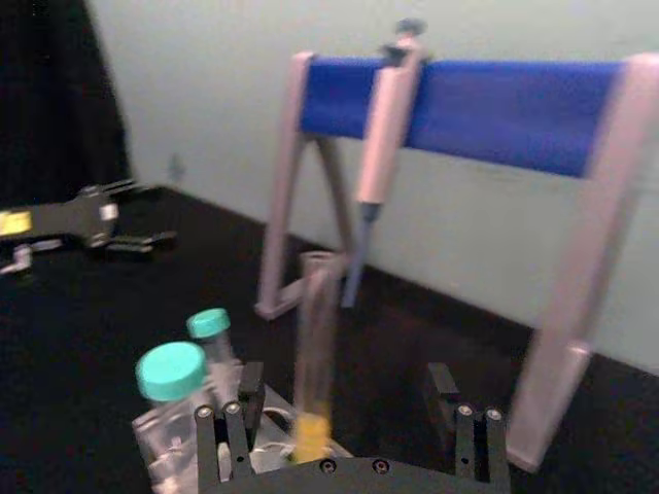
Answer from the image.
The z-distance from the camera to the rack @ <165, 436> is 232 mm.
The z-distance from the camera to the spot at pixel <257, 236> is 662 mm.
The z-distance from the camera to the tube @ <314, 339> is 211 mm.
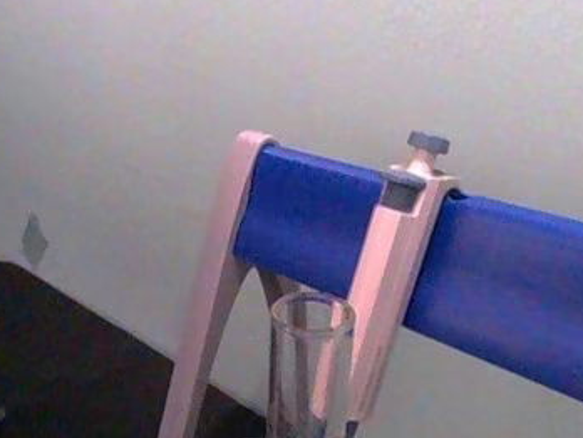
The z-distance from the camera to the test tube @ <310, 403> is 133 mm.
The z-distance from the camera to the spot at pixel <431, 309> is 304 mm.
The z-distance from the camera to the stand @ <575, 291> is 266 mm.
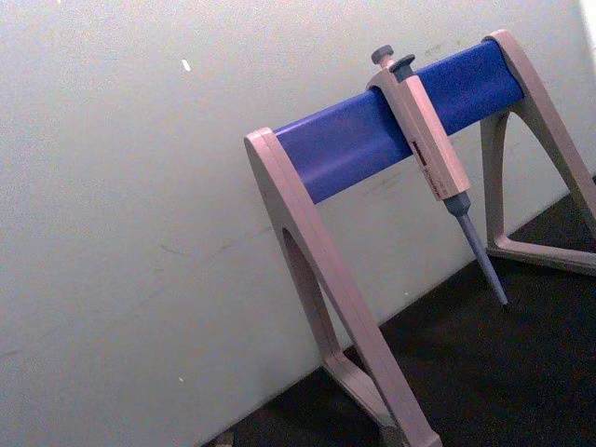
The z-distance from the camera to the spot at pixel <427, 52> is 424 mm.
The z-distance from the camera to the spot at pixel <287, 351> is 415 mm.
The z-distance from the camera to the spot at pixel <101, 139> is 336 mm.
